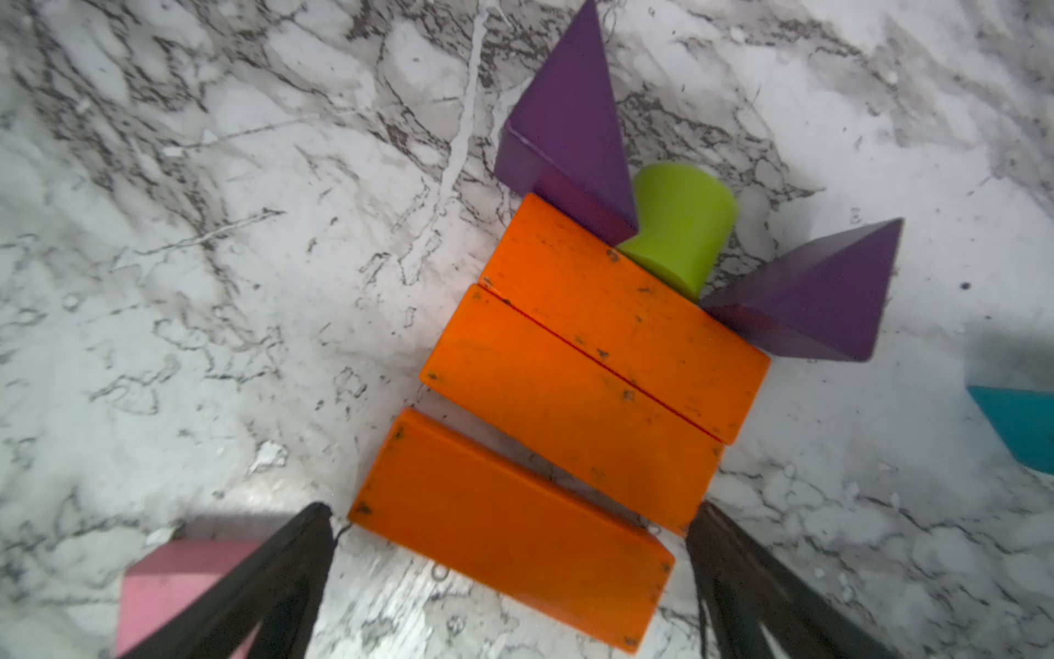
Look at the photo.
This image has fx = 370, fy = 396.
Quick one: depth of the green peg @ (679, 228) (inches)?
4

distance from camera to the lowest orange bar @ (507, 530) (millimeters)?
100

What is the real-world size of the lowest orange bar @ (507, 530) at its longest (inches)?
3

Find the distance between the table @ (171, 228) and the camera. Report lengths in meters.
0.10

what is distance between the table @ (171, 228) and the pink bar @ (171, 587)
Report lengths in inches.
3

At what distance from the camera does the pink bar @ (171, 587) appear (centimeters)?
9

